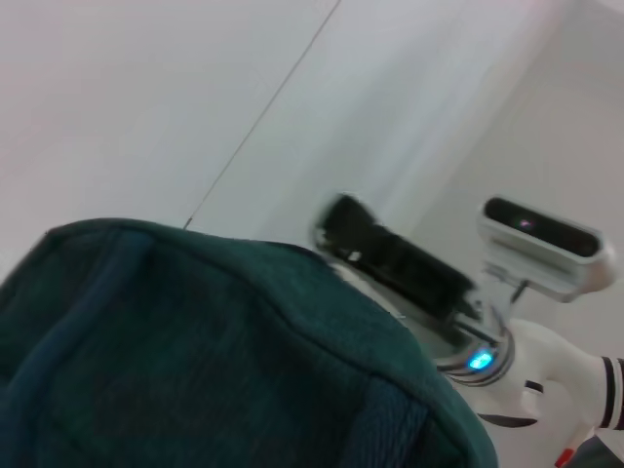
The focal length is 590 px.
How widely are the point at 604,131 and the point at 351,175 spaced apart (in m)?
0.987

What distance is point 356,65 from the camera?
831 mm

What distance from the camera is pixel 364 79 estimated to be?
34.45 inches

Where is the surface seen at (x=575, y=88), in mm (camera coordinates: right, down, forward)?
(760, -420, 1693)

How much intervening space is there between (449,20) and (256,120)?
477 mm

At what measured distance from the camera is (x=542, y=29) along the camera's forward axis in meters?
1.531

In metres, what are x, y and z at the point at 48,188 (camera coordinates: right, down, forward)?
(-0.223, -0.042, 0.519)

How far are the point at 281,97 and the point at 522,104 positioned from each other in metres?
1.198

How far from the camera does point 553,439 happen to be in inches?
62.33

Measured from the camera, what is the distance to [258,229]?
88.7 centimetres

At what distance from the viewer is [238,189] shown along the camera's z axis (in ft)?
2.528

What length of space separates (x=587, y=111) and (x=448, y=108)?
626 millimetres

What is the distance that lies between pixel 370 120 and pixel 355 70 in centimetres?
15.7

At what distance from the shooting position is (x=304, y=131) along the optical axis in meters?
0.820

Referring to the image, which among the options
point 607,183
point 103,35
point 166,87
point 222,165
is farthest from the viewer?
point 607,183

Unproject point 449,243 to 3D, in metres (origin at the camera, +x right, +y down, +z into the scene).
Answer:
(0.411, 0.019, 1.704)

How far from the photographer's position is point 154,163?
0.608m

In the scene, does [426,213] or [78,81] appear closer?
[78,81]

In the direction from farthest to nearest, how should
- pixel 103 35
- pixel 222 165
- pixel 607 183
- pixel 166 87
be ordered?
pixel 607 183, pixel 222 165, pixel 166 87, pixel 103 35

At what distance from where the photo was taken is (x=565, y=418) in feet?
5.203

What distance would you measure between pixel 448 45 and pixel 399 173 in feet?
0.972

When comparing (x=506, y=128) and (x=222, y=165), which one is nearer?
(x=222, y=165)

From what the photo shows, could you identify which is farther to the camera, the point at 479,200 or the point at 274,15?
the point at 479,200
